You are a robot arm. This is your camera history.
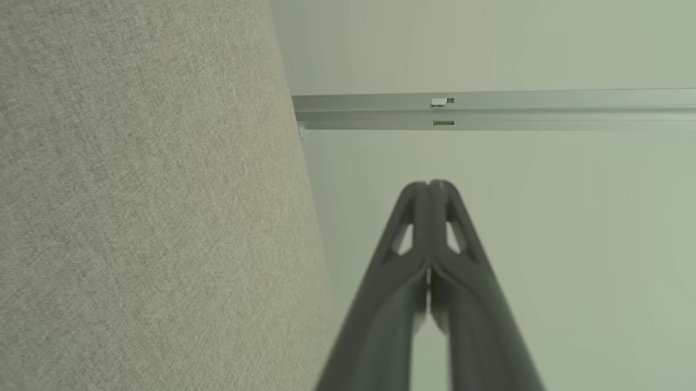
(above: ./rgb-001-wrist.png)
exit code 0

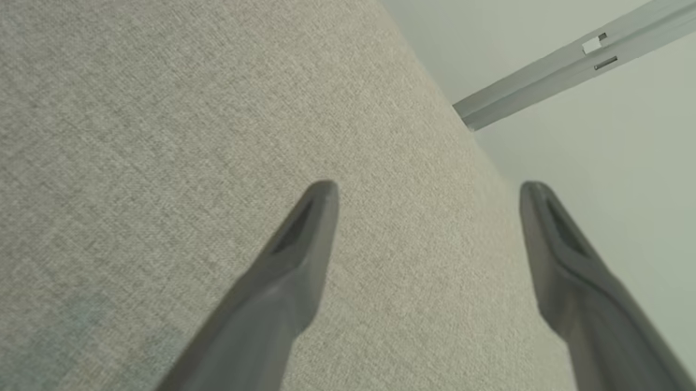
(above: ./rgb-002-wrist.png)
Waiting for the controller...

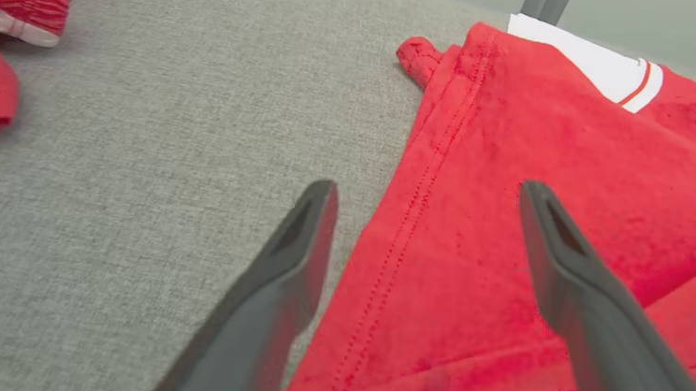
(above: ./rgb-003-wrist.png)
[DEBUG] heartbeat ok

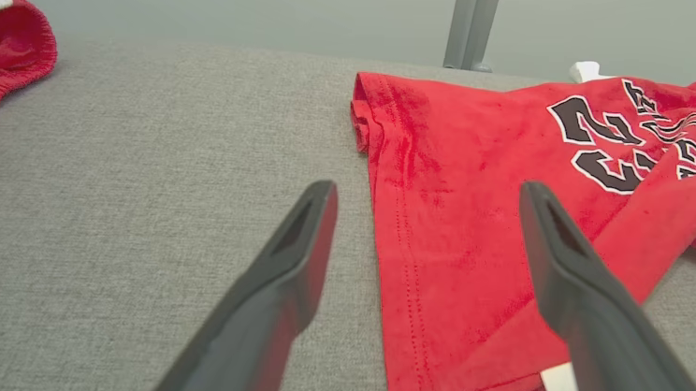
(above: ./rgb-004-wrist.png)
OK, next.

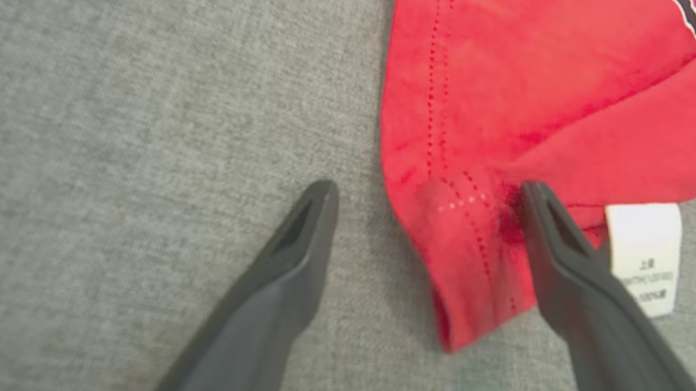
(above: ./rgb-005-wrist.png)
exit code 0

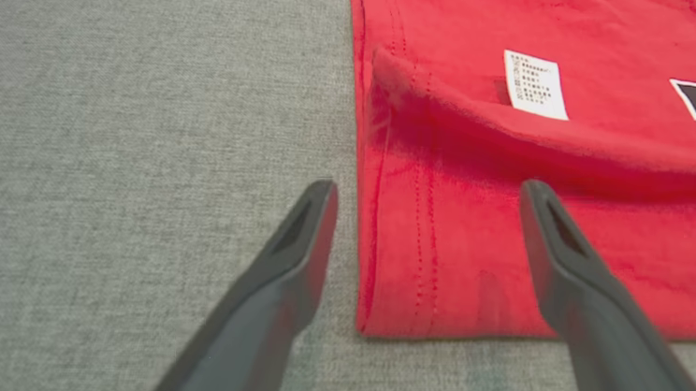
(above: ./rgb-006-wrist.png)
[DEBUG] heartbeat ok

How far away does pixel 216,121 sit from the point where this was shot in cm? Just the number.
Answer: 16
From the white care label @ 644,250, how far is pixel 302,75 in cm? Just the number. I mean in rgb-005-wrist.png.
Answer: 10
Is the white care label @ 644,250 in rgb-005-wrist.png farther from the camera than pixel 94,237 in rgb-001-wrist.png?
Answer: No
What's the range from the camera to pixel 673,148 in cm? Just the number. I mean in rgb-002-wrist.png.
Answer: 62
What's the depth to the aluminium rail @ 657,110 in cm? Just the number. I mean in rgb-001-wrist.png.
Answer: 57
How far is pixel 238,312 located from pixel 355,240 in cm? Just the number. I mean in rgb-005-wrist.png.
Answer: 3
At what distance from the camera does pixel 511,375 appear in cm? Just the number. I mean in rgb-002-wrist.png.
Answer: 30
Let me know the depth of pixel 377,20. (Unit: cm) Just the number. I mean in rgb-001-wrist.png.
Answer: 61
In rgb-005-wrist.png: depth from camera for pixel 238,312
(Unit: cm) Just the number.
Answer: 7
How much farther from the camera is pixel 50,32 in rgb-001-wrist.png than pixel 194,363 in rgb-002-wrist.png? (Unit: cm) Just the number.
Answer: 11
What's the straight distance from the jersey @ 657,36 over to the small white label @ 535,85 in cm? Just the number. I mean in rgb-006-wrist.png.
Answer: 10
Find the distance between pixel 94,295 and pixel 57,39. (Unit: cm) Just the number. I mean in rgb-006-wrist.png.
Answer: 11
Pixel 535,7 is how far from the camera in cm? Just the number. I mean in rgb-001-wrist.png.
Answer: 54
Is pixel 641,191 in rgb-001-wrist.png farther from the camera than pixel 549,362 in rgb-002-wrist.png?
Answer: Yes
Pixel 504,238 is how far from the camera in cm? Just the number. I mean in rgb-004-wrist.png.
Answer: 24
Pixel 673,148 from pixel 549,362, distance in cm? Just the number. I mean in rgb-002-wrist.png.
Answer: 48
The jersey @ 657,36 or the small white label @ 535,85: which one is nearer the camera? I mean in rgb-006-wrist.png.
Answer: small white label
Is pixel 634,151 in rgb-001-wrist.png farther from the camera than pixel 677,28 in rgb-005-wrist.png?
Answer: Yes
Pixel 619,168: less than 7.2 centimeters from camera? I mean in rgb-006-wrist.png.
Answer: No
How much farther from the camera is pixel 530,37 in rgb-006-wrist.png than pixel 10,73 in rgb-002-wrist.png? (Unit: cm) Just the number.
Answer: 6
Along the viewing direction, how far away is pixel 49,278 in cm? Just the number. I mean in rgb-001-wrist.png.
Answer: 18
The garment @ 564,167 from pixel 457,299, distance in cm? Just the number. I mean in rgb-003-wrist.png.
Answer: 8
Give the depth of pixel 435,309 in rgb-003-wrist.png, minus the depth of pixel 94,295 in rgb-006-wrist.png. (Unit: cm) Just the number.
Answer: 3
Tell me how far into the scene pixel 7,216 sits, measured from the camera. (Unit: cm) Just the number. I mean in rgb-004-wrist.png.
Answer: 23
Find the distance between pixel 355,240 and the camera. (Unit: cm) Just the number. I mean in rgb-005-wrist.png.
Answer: 10
